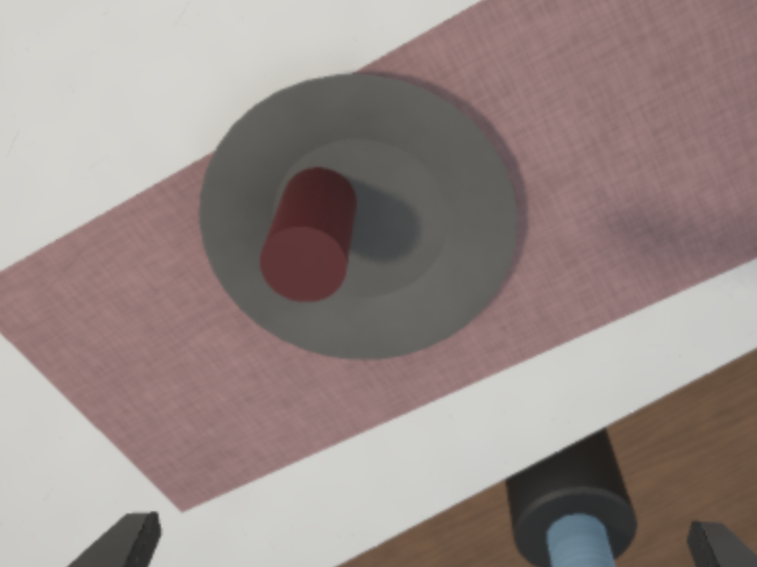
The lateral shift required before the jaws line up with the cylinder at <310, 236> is 5.7 centimetres to the left.
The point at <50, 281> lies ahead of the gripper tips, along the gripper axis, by 28.5 centimetres.
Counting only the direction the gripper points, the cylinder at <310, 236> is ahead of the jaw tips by 21.0 centimetres.
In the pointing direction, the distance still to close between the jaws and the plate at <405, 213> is 28.7 centimetres.
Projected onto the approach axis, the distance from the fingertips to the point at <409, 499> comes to 29.7 centimetres.
